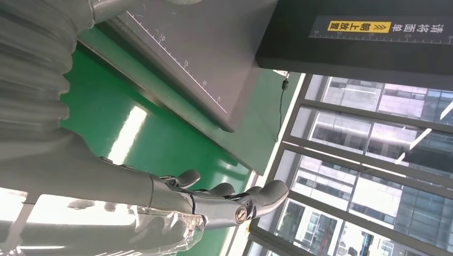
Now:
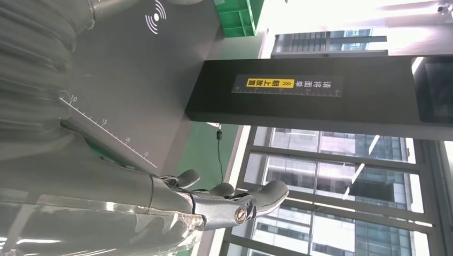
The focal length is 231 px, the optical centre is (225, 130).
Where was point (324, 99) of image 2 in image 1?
[430, 48]
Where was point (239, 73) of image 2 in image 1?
[320, 15]
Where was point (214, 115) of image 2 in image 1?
[285, 62]
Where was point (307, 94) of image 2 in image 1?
[406, 41]
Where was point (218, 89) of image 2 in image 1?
[293, 33]
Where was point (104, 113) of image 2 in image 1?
[186, 54]
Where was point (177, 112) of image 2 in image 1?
[247, 58]
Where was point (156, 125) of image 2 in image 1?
[229, 69]
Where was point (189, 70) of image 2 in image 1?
[263, 9]
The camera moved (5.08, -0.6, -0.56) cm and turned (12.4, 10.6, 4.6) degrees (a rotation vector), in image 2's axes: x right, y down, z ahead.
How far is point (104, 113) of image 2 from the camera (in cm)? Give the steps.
Same point in image 1: (186, 54)
Lens distortion: small
Corrected for the turn = (186, 54) rotated by (-12.4, -10.6, -4.6) degrees = (139, 109)
Shift in x = 139 - 104 = 35 px
Pixels from centre = 139 - 225 = -86 px
Depth = (focal length * move right - pixels from centre * move ahead) / shift = (231 * 5.08 - (-86) * (-0.56)) / 35 = (1173.48 - 48.16) / 35 = 1125.32 / 35 = 32.2 cm
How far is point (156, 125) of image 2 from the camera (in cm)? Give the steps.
Same point in image 1: (229, 69)
Lens distortion: small
Corrected for the turn = (229, 69) rotated by (-12.4, -10.6, -4.6) degrees = (183, 121)
Shift in x = 183 - 156 = 27 px
Pixels from centre = 183 - 225 = -42 px
Depth = (focal length * move right - pixels from centre * move ahead) / shift = (231 * 5.08 - (-42) * (-0.56)) / 27 = (1173.48 - 23.52) / 27 = 1149.96 / 27 = 42.6 cm
